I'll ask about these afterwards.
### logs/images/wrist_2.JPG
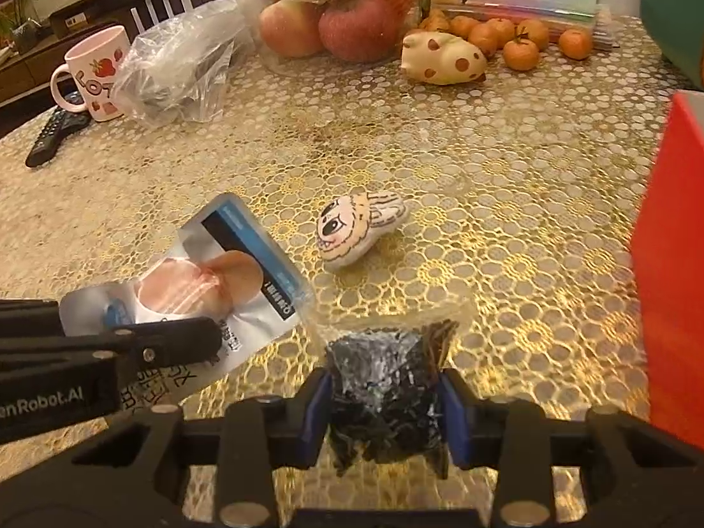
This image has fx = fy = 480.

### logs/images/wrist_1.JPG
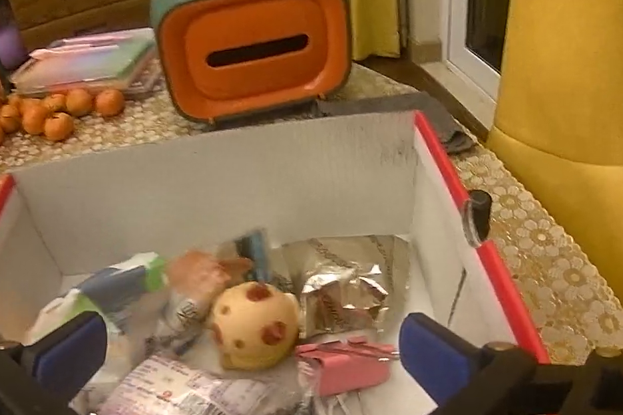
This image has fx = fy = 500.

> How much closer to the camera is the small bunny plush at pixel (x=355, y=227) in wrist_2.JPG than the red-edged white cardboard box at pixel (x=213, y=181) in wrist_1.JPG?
6 cm
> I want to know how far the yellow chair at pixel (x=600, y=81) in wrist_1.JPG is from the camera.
34 cm
